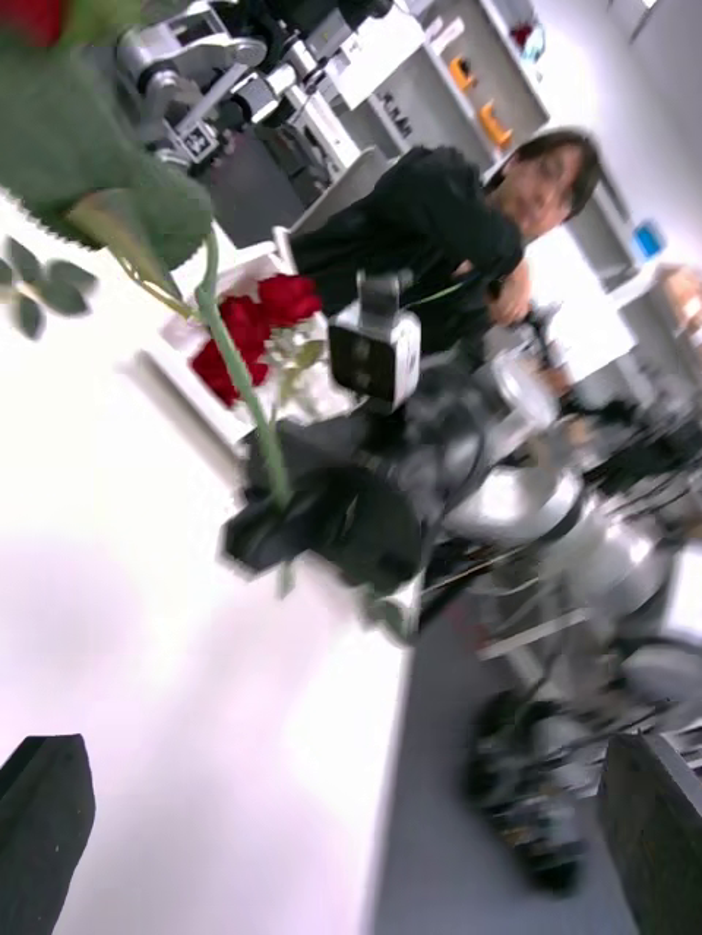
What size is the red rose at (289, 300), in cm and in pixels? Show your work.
Actual size ≈ 6.6 cm
Opposite edges: (279, 275), (298, 323)
Size in pixels = √((298 - 279)² + (323 - 275)²) = 52 px
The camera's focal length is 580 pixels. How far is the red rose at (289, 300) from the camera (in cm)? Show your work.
Depth = focal length × actual size / size in pixels = 580 × 6.6 / 52 = 73.6 cm
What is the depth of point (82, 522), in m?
0.454
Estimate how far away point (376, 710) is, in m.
0.640
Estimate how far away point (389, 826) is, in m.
1.687
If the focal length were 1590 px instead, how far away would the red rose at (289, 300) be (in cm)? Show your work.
Depth = focal length × actual size / size in pixels = 1590 × 6.6 / 52 = 201.8 cm
